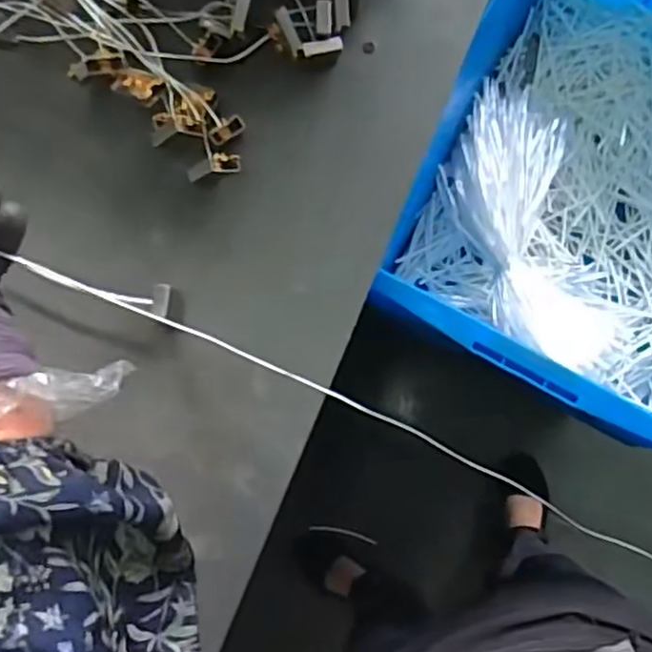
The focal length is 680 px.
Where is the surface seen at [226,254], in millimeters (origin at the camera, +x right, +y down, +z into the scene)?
(-77, -57, 554)

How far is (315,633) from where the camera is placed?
1152mm

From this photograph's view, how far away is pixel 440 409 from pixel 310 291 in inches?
27.82

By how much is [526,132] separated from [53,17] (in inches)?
18.83

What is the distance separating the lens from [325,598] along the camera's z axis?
1.15 metres

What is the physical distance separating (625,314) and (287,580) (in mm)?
747

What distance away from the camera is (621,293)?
2.585 feet

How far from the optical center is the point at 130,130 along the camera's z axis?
0.57 metres

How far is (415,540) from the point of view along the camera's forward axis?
3.592 ft

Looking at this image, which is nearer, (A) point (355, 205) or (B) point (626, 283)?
(A) point (355, 205)

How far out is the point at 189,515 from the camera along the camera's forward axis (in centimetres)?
53.9

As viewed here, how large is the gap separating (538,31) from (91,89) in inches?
20.73

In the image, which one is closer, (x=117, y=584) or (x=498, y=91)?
(x=117, y=584)

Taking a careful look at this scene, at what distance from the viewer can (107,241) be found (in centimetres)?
56.6

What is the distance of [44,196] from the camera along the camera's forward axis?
1.877 feet

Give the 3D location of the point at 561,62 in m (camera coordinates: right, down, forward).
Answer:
(0.287, -0.320, 0.797)

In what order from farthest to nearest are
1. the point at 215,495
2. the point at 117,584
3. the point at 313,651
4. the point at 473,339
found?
1. the point at 313,651
2. the point at 473,339
3. the point at 215,495
4. the point at 117,584

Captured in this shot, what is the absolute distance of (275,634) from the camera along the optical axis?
46.56 inches

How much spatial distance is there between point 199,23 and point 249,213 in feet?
0.48

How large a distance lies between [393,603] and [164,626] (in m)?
0.78

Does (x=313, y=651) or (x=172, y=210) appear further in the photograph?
(x=313, y=651)

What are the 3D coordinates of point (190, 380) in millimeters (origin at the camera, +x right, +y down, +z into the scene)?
(-102, 42, 537)

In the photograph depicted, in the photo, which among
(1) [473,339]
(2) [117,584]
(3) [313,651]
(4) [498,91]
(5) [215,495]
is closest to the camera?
(2) [117,584]
